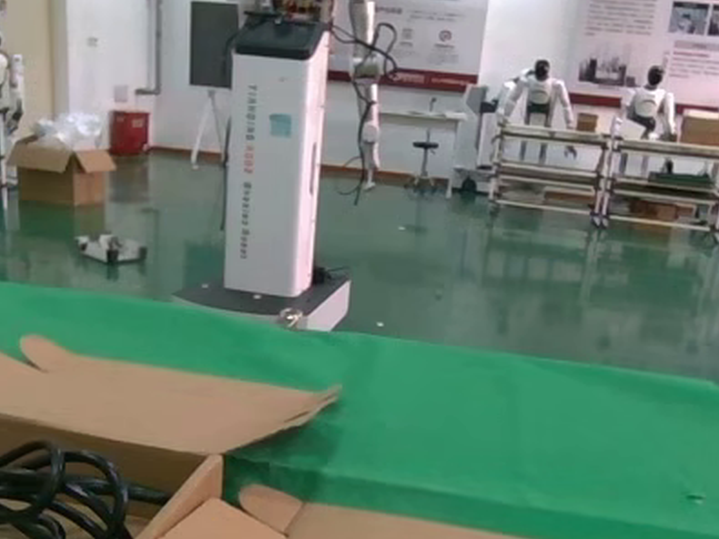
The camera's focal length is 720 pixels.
The surface at (670,244) or the surface at (490,275), which one's closer? -> The surface at (490,275)
What's the z-distance of the surface at (60,102) from the camera? In feet, please. -> 21.1 feet
How far into the scene is the surface at (505,139), counting from the camera? In feet, please. -> 20.0 feet
Work out how far the surface at (710,288) is from the camera's viewpoint. In feet, please. -> 14.3 feet
How much distance lies between the surface at (670,244) and the surface at (718,51), point to point? In feet, please. -> 6.1 feet
Can you tell how far the surface at (497,139) is from the camera? In feet, please. -> 20.0 feet
Could you estimate how far the surface at (718,51) is from the camera? In feet, please. -> 19.7 feet
